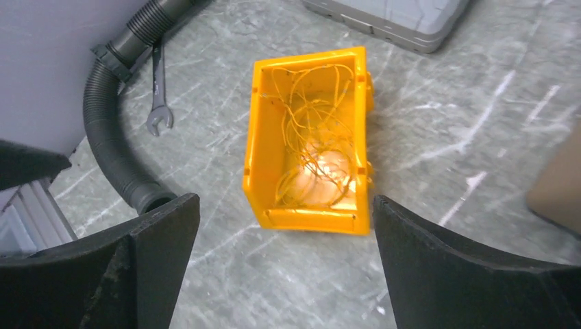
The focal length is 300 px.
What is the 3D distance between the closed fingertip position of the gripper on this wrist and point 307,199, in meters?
0.205

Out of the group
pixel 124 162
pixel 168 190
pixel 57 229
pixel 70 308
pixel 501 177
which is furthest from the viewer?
pixel 57 229

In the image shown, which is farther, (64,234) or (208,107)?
(64,234)

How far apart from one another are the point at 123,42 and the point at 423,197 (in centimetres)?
48.2

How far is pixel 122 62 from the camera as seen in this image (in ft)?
1.542

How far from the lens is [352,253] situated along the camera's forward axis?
32.4cm

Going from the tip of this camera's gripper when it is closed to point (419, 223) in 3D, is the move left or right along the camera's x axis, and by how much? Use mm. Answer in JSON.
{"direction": "right", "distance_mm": 48}

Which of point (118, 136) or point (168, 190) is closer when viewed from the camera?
point (168, 190)

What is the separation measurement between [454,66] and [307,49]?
180mm

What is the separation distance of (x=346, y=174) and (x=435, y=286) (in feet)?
0.863

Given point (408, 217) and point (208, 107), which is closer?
point (408, 217)

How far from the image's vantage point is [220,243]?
380 millimetres

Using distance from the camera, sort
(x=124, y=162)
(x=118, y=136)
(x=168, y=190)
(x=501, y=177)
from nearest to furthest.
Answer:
(x=501, y=177), (x=168, y=190), (x=124, y=162), (x=118, y=136)

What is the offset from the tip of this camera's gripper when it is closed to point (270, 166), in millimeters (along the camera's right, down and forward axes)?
(-22, -15, 184)

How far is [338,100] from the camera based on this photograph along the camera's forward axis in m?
0.361

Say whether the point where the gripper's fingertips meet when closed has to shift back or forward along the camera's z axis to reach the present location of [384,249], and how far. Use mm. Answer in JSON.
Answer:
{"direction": "back", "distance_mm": 20}

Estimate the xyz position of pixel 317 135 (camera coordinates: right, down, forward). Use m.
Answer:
(0.026, -0.034, 0.363)

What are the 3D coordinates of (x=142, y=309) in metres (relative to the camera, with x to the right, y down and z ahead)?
(-0.049, 0.047, 0.095)

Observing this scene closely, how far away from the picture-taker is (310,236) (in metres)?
0.344

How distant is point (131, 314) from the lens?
8.8 cm

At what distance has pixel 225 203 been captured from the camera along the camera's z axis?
1.279 ft

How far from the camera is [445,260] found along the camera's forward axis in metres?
0.075

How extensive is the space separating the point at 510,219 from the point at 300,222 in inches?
8.02

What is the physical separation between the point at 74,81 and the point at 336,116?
0.440m

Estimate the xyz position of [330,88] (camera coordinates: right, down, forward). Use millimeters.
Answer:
(41, -89, 354)

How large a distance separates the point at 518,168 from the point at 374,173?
0.139 meters

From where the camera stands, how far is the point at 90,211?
0.469m
